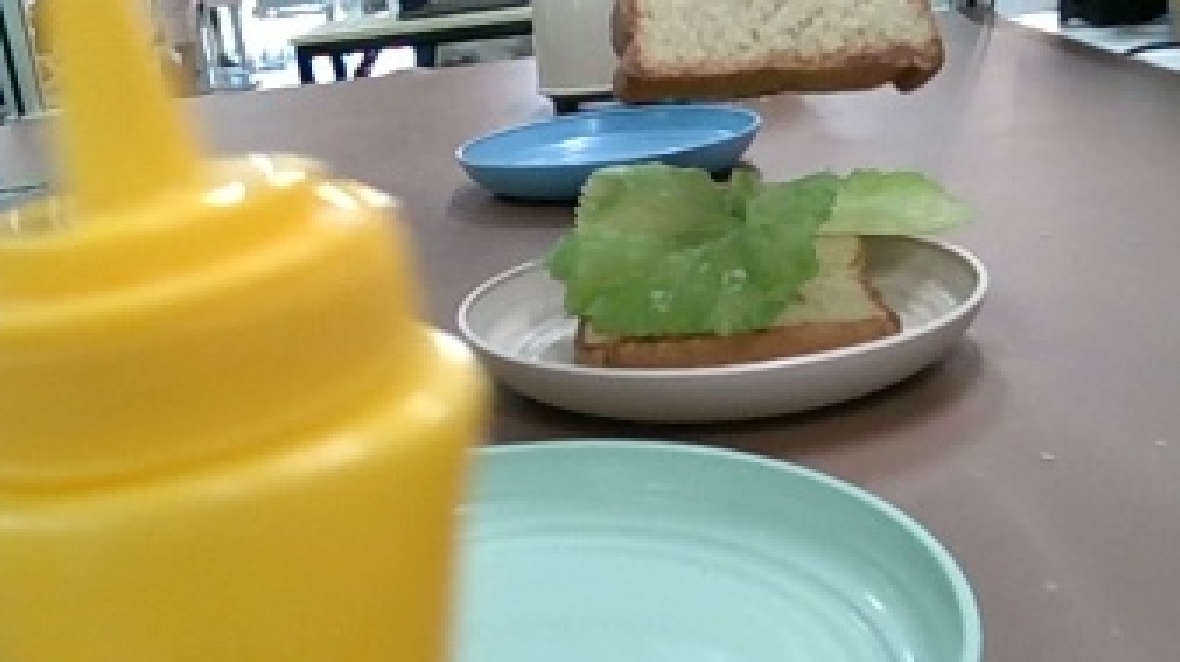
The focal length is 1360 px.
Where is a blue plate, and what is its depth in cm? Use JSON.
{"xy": [533, 162], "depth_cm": 82.8}
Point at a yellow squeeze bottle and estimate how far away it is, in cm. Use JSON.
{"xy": [208, 425], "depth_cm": 7.7}
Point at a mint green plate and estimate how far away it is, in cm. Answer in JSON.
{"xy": [723, 653], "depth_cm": 30.2}
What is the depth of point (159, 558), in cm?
7.7
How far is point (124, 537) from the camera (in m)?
0.08
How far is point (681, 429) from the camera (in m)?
0.45
